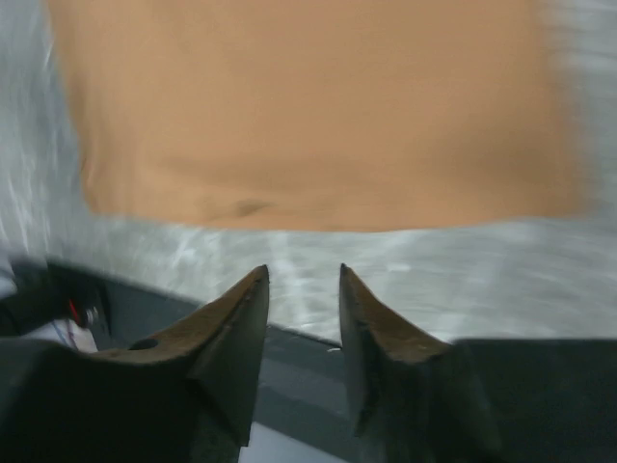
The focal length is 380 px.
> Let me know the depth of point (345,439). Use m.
0.319
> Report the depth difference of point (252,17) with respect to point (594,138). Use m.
0.057
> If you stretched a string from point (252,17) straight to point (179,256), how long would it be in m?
0.207
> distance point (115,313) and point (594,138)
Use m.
0.462
